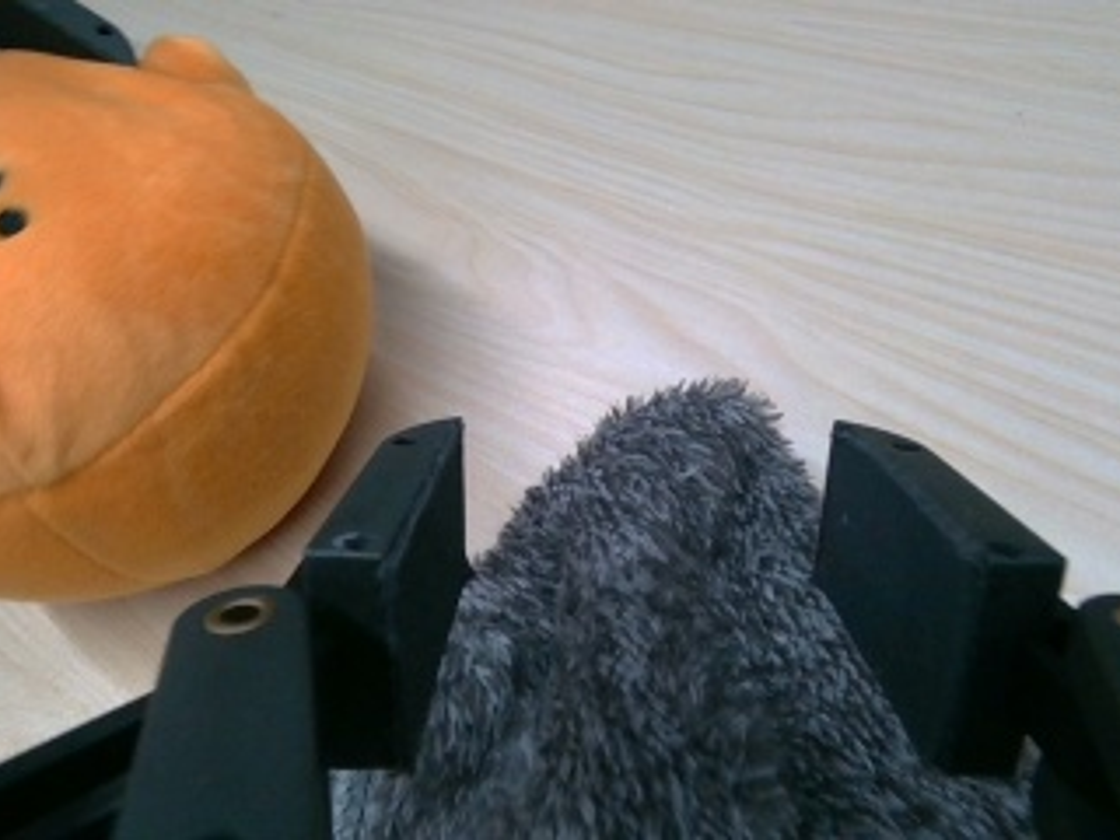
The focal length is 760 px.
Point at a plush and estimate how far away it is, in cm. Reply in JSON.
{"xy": [92, 386], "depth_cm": 13.2}
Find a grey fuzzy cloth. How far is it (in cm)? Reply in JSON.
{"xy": [659, 708], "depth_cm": 10.8}
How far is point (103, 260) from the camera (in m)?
0.13
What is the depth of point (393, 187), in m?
0.28
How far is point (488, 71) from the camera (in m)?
0.33
